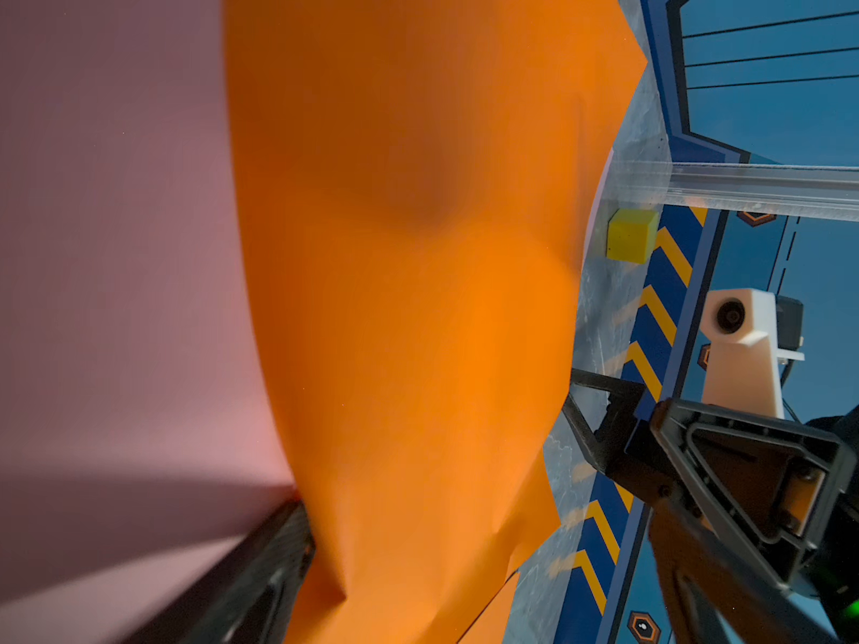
If someone slid the small yellow cube at <633, 224> farther out on the gripper's same side, would it move right or left as seen by the camera?

right

If you read the photo like a line of Hebrew text, does the small yellow cube at <633, 224> come before or after the middle?

before

